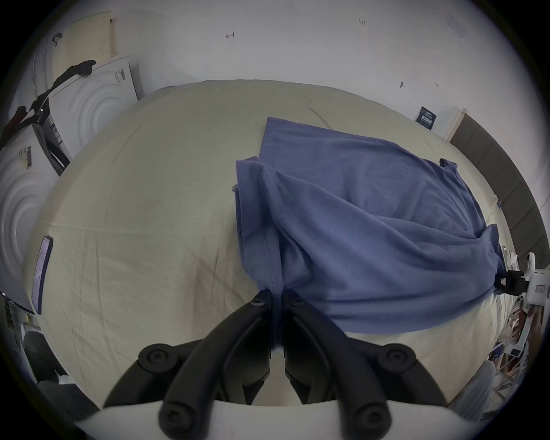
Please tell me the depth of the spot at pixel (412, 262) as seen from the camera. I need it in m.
Approximately 0.138m
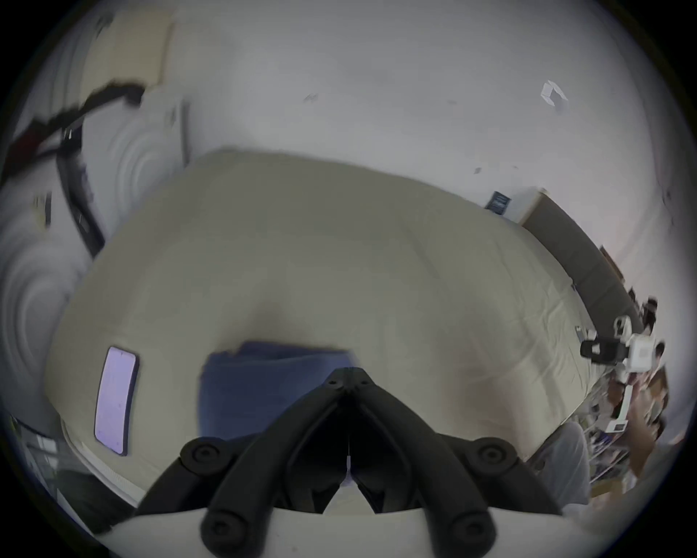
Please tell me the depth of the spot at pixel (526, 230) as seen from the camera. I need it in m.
Approximately 1.039m
